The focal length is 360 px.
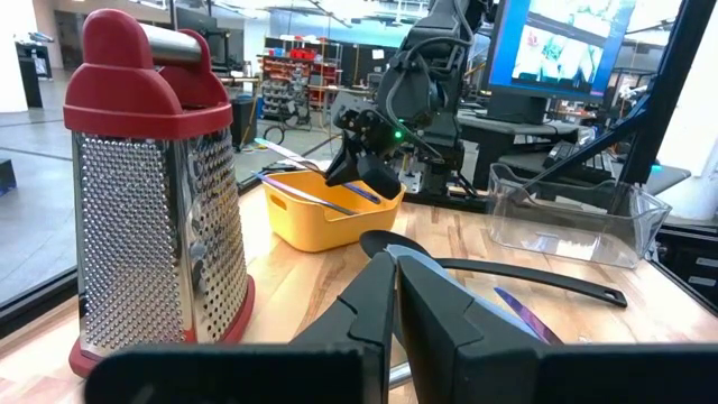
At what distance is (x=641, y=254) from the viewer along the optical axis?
572 mm

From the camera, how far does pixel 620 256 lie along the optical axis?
57.8 centimetres

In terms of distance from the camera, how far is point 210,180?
27.0cm

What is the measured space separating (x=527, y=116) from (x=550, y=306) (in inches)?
39.80

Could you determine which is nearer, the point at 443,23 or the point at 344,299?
the point at 344,299

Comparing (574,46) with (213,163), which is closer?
(213,163)

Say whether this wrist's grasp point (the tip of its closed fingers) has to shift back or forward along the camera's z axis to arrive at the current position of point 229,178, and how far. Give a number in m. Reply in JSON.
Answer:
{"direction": "forward", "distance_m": 0.191}

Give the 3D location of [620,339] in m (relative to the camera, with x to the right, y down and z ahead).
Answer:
(0.290, 0.151, 0.403)

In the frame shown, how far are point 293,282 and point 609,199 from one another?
1.979 feet

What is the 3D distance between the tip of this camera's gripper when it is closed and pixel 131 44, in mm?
215

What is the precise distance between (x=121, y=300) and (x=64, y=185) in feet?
11.007

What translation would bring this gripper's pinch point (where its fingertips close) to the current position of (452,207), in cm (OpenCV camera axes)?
(17.7, -1.5, 64.1)

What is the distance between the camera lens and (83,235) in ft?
0.798

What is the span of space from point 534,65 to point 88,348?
112.3 centimetres

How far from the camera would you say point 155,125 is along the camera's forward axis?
22.4cm

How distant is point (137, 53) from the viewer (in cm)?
21.7

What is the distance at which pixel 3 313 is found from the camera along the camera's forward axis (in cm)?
32.5

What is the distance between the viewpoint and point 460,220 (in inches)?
27.06

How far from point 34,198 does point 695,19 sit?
3.501m

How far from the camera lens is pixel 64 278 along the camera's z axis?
1.246 ft

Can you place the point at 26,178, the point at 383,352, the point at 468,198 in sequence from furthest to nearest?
the point at 26,178
the point at 468,198
the point at 383,352

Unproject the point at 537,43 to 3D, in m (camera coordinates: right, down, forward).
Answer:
(0.481, -0.443, 0.985)

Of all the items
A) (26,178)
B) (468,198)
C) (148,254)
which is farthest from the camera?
(26,178)

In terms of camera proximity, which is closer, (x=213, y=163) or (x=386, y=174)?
(x=213, y=163)

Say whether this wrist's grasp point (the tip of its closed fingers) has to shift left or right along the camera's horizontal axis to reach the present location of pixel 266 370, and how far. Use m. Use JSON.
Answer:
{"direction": "left", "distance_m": 0.020}

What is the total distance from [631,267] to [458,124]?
39.2cm

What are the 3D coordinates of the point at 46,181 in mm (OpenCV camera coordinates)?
(-2499, -190, 2842)
